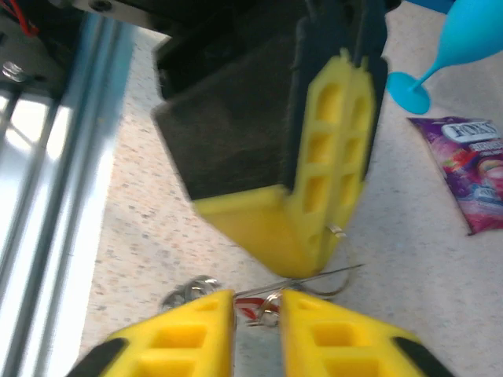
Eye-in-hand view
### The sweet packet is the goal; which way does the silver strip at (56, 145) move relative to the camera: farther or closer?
farther

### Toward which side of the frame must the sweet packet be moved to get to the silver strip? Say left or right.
left

